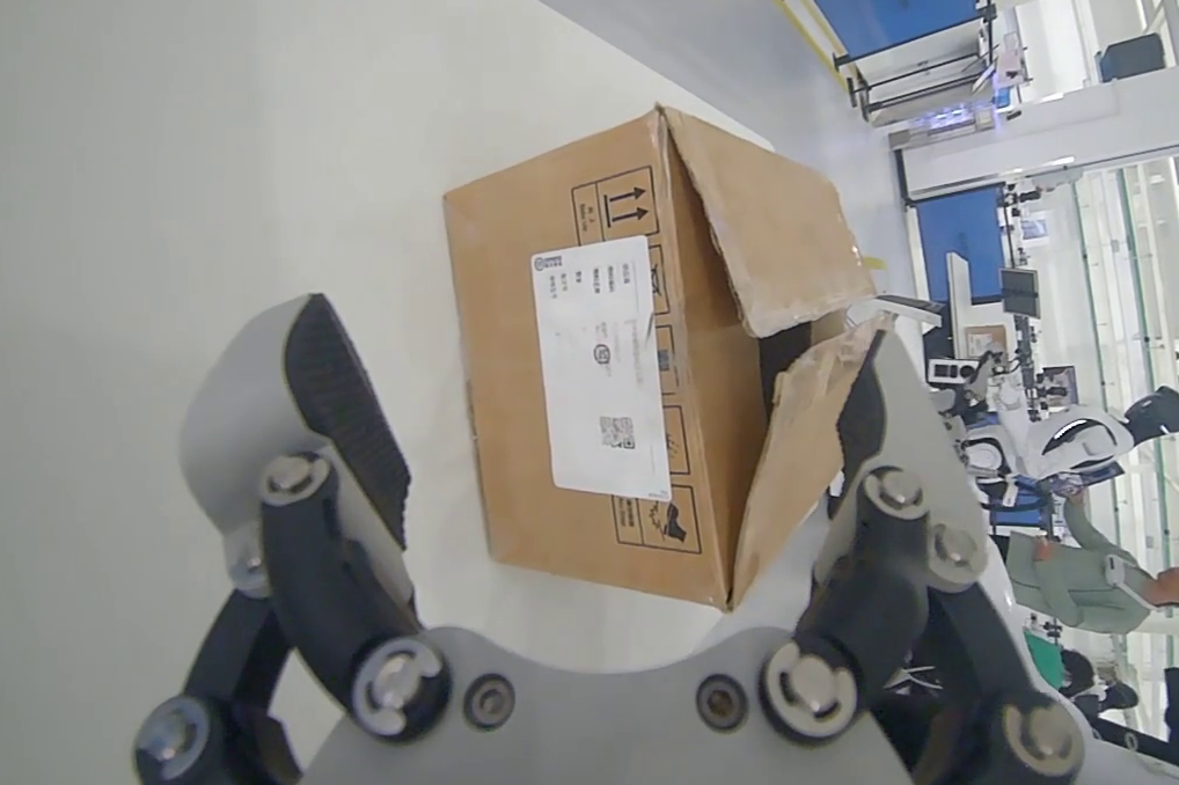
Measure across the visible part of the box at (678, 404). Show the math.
True span ~ 23.6 cm
Edges: (642, 117), (703, 601)
Apparent span = sqrt((703 - 642)**2 + (601 - 117)**2) = 488 px
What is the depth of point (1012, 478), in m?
2.337
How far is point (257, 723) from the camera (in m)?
0.073
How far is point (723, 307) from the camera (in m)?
0.287
